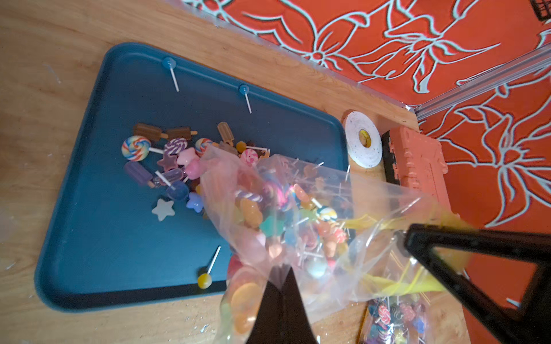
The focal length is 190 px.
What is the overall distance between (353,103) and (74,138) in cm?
47.8

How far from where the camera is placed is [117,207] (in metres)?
0.197

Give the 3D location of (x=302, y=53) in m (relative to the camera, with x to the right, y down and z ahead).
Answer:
(0.051, -0.233, 0.427)

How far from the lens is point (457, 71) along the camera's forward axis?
1.680 ft

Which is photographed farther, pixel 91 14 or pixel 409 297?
pixel 409 297

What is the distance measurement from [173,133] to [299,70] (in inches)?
10.73

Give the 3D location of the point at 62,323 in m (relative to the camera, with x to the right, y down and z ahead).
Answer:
(-0.184, 0.125, 0.164)

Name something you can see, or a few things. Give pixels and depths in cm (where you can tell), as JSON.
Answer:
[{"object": "bag", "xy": [298, 214]}, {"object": "orange case", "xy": [417, 166], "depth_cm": 42.0}, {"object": "white tape roll", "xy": [363, 138], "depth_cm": 44.3}]

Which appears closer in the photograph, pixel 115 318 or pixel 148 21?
pixel 115 318

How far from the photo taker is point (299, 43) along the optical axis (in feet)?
1.323

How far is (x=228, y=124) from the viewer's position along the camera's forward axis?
281 millimetres

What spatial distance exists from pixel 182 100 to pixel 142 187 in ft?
0.379

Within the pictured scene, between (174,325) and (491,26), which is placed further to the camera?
(491,26)

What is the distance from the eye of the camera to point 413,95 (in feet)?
1.957

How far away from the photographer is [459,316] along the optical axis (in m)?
0.462

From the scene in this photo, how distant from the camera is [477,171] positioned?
54.2 centimetres

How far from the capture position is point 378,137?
0.458 metres

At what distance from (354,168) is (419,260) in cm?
29.4
